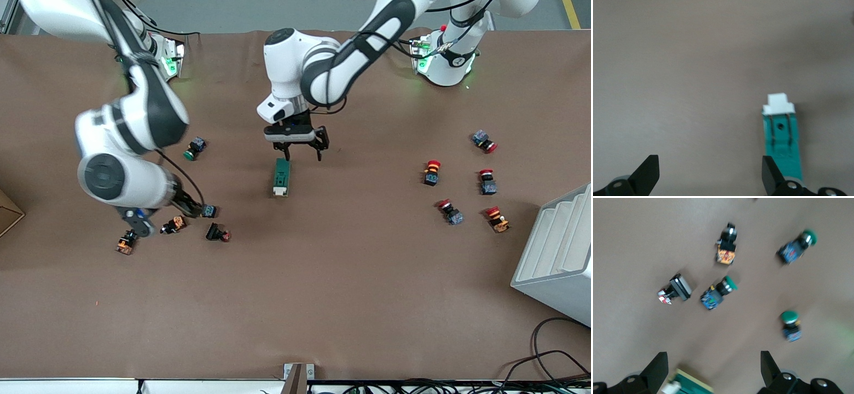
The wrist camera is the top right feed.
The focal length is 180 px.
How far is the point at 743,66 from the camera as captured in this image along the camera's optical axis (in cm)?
31.0

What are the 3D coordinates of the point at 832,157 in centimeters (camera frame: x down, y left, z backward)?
(8.5, -15.6, -24.9)

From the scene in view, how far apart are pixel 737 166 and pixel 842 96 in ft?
0.635

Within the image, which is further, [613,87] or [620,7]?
[620,7]

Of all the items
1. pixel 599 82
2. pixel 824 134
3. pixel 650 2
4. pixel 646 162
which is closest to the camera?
pixel 646 162

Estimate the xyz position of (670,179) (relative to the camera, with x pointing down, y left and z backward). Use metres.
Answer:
(0.136, 0.089, -0.288)

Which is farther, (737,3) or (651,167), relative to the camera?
(737,3)

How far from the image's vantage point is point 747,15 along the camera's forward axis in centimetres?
33.3

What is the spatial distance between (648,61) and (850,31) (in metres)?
0.366

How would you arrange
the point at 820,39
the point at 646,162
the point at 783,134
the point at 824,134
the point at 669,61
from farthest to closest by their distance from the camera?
the point at 669,61 → the point at 820,39 → the point at 824,134 → the point at 783,134 → the point at 646,162

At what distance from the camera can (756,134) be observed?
0.912 ft

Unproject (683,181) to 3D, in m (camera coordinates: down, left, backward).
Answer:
(0.137, 0.065, -0.283)

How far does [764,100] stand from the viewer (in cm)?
28.8

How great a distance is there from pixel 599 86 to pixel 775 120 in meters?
0.361

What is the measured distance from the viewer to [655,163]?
0.142 meters

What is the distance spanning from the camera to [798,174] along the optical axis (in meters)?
0.225

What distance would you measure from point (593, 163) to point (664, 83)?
20.2 cm

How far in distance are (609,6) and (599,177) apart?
0.382m

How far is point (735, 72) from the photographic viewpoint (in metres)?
0.310

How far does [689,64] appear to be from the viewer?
333 millimetres

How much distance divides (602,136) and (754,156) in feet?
0.956

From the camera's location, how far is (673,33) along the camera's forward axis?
359 mm

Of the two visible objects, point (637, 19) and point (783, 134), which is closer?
point (783, 134)
